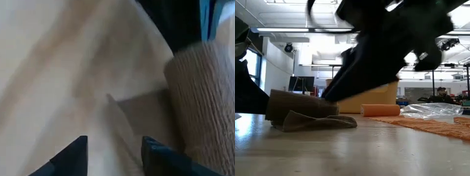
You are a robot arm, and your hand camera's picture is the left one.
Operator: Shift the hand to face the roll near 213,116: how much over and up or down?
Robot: 61 mm to the right and 10 mm up, then it's aligned.
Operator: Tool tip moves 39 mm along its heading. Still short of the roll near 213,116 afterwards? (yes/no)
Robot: no
